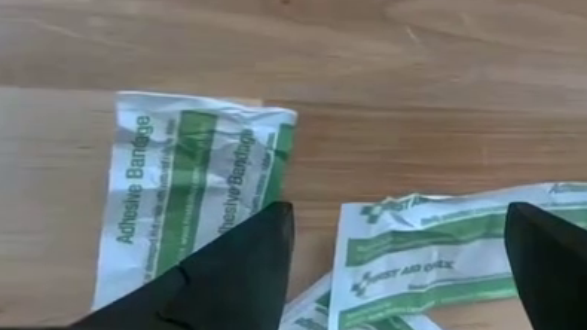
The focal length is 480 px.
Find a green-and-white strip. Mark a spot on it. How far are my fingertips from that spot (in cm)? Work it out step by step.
Where the fingertips would meet: pixel (406, 220), depth ≈ 10.9 cm
Green-and-white strip: pixel (199, 146), depth ≈ 8.5 cm
Ahead = object depth − fingertip depth = 8.5 − 10.9 = -2.4 cm
Right of the fingertips ≈ -3.9 cm
Down from the fingertips ≈ -1.7 cm
Total distance = √(ahead² + right² + down²) = √((-2.4)² + (-3.9)² + (-1.7)²) = 4.9 cm
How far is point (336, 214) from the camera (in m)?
0.097
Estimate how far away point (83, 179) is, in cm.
8.3
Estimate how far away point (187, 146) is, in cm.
8.4
